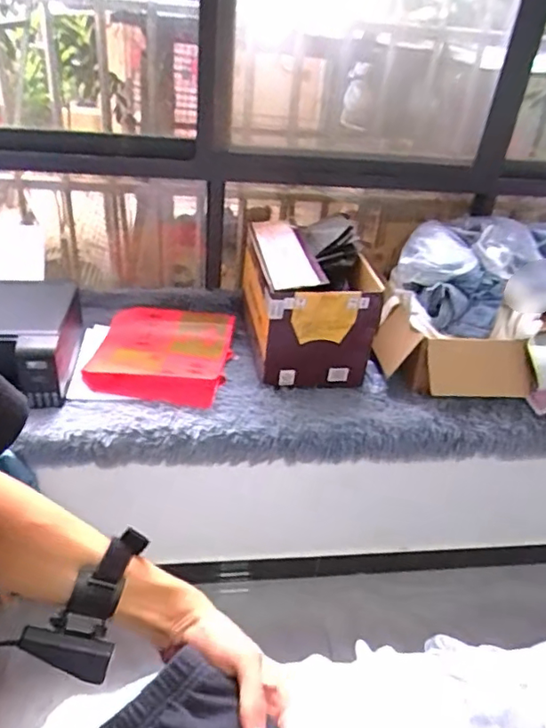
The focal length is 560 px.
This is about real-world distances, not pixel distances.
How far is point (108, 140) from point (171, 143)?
0.172m

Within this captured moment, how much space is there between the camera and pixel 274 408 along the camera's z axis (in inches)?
53.71

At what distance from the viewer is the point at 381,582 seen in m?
1.689

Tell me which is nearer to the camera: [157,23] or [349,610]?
[157,23]

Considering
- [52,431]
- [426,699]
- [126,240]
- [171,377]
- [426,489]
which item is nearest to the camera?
[426,699]

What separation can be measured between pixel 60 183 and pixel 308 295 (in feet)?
2.495

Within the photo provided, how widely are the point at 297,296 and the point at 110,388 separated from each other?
507 millimetres

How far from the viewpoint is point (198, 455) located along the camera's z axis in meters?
1.323

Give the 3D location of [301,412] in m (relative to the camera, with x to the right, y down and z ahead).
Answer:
(0.070, 0.117, 1.355)

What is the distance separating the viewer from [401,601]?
1668 mm

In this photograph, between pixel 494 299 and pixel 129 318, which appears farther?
pixel 129 318

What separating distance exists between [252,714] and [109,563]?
15.1cm

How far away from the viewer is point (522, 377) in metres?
1.407

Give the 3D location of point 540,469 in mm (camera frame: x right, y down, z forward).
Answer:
(715, 282, 1502)

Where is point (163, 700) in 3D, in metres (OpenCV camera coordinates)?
(-0.079, 0.242, 0.405)

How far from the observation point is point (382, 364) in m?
1.508

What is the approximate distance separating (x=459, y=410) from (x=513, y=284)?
0.343m

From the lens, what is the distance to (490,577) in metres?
1.704

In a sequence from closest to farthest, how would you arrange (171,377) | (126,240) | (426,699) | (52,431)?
(426,699) → (52,431) → (171,377) → (126,240)

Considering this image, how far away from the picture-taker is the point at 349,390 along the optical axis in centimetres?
148.2

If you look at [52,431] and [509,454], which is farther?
[509,454]

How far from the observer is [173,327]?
1.584 metres

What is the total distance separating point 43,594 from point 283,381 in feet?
3.425
